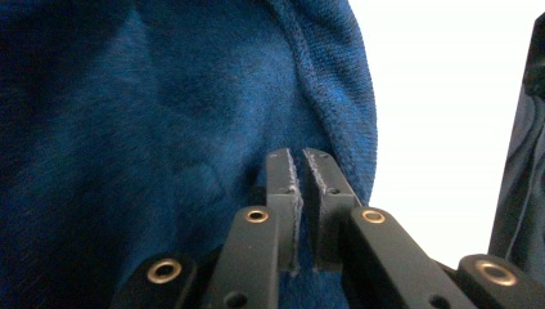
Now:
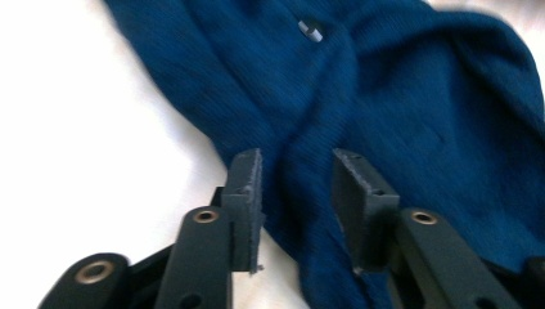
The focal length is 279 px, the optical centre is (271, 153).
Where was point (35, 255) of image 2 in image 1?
out of view
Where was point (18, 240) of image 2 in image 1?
out of view
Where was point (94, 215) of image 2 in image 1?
out of view
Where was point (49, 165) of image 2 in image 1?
out of view
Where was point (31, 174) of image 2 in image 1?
out of view
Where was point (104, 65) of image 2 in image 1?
out of view
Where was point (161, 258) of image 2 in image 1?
on the gripper
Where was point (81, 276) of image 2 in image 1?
on the gripper
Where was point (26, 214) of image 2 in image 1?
out of view
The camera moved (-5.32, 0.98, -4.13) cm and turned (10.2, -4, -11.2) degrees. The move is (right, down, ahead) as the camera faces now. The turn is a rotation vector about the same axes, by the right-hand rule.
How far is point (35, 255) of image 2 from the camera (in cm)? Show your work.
Same point in image 1: out of view, so can't triangulate
Depth by eye ~ 13.4 cm
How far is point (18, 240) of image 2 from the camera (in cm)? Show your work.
Same point in image 1: out of view, so can't triangulate
Depth by eye ~ 13.4 cm
